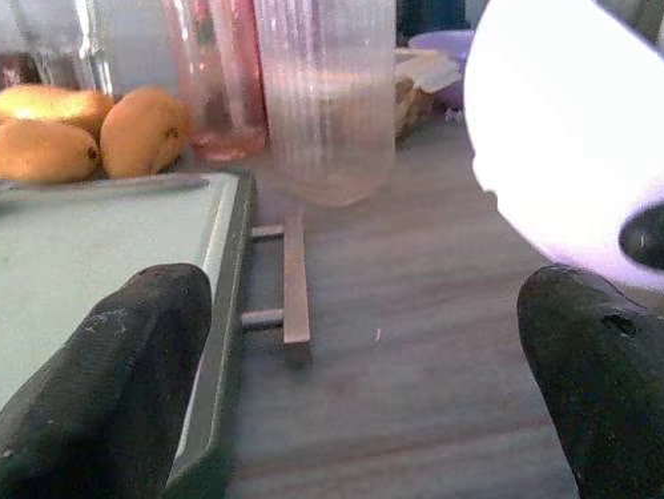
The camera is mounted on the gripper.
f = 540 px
Give the range difference of point [313, 135] relative to point [224, 310]. (Unit: millimetres) Answer: 121
Find which of point [369, 414] and point [33, 332] lies farther from the camera. Answer: point [33, 332]
Tell me how far it is between point [72, 169] and point [481, 64]. (Unit: millimetres) Answer: 320
Distance, point [33, 332] to point [369, 414] in millimetres? Answer: 145
How far back from the lens is point [481, 64] in millimetres? Answer: 175
